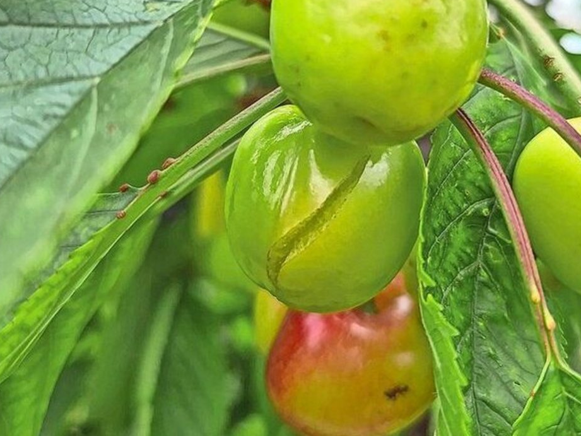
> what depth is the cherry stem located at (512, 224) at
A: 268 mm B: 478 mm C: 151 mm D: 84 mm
C
